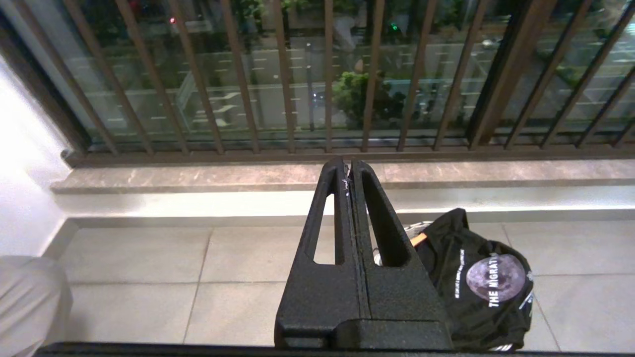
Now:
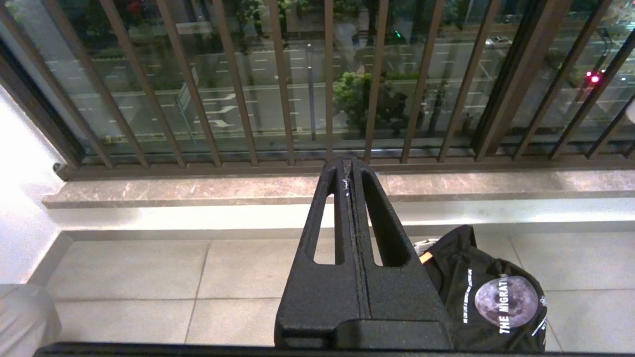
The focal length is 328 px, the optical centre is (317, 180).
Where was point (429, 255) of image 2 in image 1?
[424, 235]
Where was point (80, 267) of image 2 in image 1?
[85, 253]
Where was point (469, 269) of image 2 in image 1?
[461, 250]
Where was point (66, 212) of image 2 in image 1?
[73, 198]
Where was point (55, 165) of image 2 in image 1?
[63, 152]
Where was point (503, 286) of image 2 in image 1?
[493, 264]
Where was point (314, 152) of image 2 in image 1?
[313, 141]
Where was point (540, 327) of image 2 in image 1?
[527, 300]
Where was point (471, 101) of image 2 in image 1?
[465, 91]
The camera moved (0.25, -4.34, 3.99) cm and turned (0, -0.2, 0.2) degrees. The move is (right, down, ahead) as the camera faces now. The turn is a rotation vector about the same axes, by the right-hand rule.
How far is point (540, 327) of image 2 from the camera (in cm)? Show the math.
In image 1: (527, 300)
Lens distortion: small
With the camera's turn undone = (527, 300) rotated by (0, 0.2, -0.2) degrees = (529, 300)
Disparity in y = 300 − 327 = -27 px
Pixels from centre = 300 − 180 = 120 px
Depth = (focal length × move down − pixels from centre × move ahead) ÷ disparity = (328 × (-4.34) − 120 × 3.99) ÷ (-27) = (-1423.52 − 478.8) ÷ (-27) = -1902.32 ÷ (-27) = 70.5 cm
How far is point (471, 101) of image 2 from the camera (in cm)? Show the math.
In image 1: (465, 91)
Lens distortion: small
With the camera's turn undone = (465, 91) rotated by (0, 0.2, -0.2) degrees = (466, 90)
Disparity in y = 90 − 101 = -11 px
Pixels from centre = 90 − 180 = -90 px
Depth = (focal length × move down − pixels from centre × move ahead) ÷ disparity = (328 × (-4.34) − (-90) × 3.99) ÷ (-11) = (-1423.52 − (-359.1)) ÷ (-11) = -1064.42 ÷ (-11) = 96.8 cm
